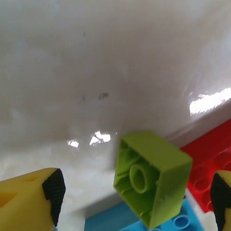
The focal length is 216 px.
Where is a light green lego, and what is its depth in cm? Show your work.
Position in the image: (153, 184)
Opposite edges: (139, 217), (159, 137)
Span in pixels = √((159 − 139)² + (217 − 137)²) = 82 px
Actual span ≈ 3.9 cm
Distance = focal length × actual span / span in pixels = 216 × 3.9 / 82 = 10.3 cm
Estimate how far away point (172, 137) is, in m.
0.12
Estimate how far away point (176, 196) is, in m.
0.10
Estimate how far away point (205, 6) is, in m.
0.10
